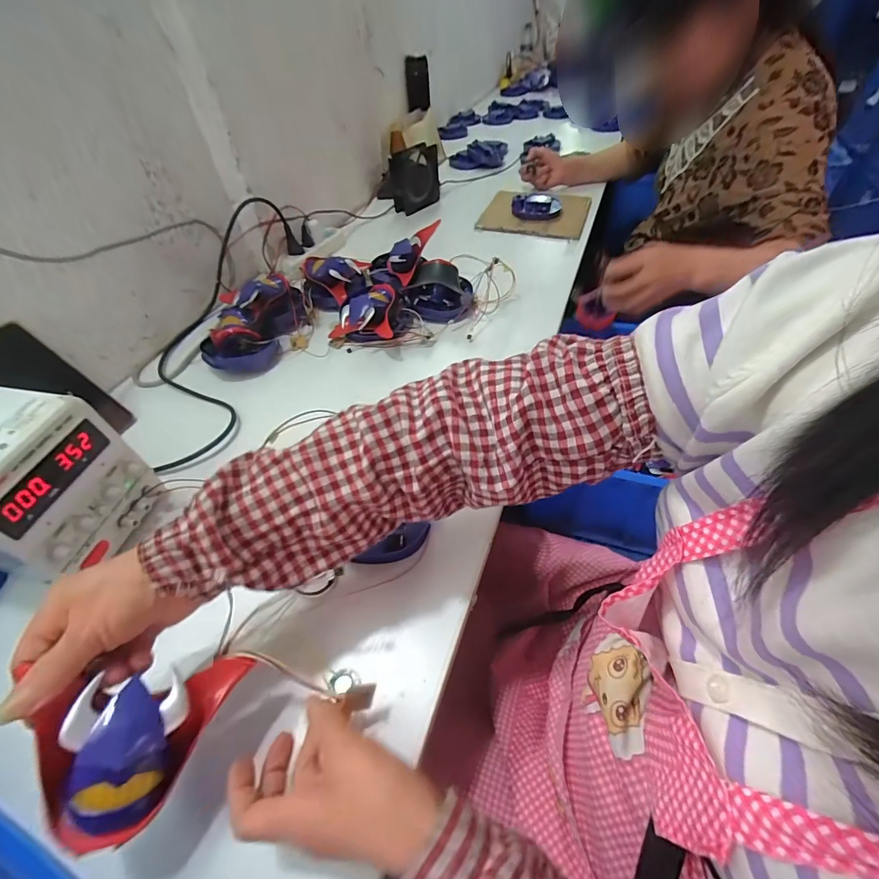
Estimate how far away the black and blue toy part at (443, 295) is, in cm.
67.7
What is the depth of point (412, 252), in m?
0.685
